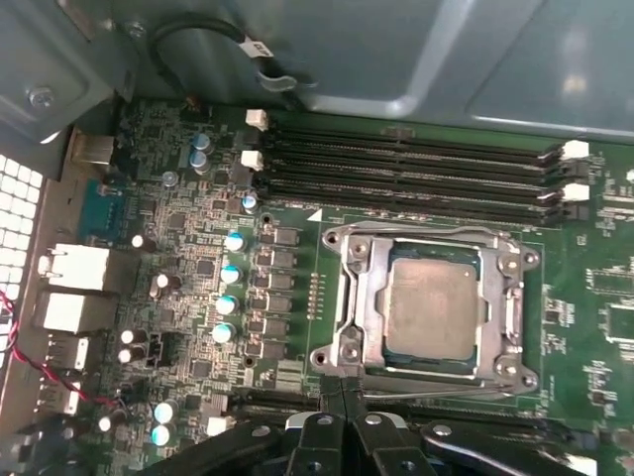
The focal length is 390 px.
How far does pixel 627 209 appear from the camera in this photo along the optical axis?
189mm

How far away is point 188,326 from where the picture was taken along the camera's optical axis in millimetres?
180

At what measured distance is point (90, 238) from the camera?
0.179m

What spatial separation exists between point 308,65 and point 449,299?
0.392 feet

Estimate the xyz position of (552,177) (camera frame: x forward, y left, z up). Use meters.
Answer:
(0.181, -0.110, 0.030)

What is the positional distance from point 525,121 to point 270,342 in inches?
6.29

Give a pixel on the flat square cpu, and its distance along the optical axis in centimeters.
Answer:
(432, 311), 17.4 centimeters

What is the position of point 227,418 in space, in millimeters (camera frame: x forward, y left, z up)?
(158, 35, -71)

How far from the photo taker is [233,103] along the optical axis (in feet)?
0.651

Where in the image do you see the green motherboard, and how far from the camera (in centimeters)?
(297,213), 18.9 centimeters

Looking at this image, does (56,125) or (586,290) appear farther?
(586,290)

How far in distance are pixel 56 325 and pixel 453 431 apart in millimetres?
148

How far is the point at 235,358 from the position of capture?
178 mm

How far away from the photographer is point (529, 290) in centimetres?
18.3

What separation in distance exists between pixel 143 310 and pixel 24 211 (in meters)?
0.063

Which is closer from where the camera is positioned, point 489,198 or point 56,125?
point 56,125

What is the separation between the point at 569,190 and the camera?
0.173 metres

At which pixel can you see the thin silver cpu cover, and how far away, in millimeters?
[363, 297], 176 millimeters

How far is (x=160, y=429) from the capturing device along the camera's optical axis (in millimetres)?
165
